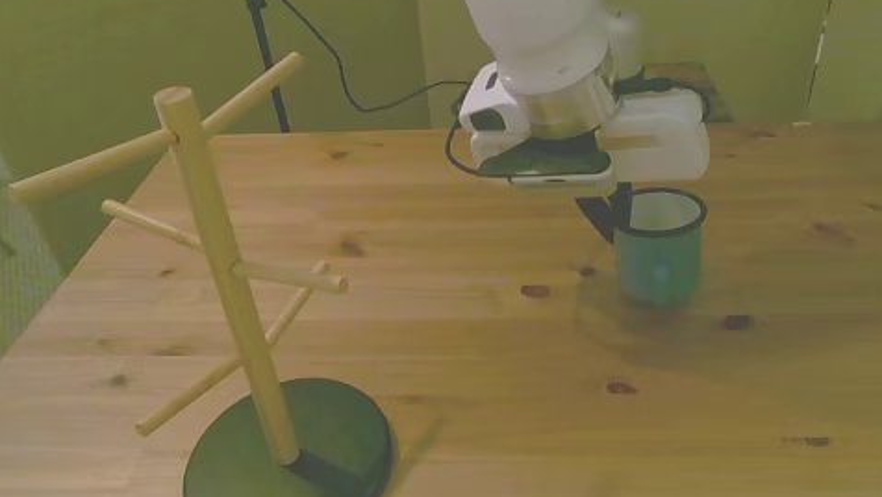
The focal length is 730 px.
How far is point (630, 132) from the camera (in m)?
0.567
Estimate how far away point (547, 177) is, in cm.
63.6
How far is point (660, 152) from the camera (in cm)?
57.4
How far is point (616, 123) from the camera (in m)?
0.564
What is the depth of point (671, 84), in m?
0.537
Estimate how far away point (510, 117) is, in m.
0.565
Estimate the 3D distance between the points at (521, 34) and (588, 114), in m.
0.088
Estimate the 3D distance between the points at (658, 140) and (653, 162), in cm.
2.4
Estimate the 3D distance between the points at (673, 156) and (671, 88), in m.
0.061
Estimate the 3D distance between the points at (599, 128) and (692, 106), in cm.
7.3
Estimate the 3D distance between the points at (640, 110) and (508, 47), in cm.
11.8
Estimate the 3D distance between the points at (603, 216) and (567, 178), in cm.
6.1
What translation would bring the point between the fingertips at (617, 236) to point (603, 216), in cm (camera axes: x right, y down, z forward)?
-1.9, -2.1, -3.3
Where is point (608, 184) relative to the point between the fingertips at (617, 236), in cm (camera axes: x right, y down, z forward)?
-1.9, -5.0, -7.0
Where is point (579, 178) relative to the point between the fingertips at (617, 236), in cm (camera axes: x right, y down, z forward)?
-4.5, -5.5, -7.4
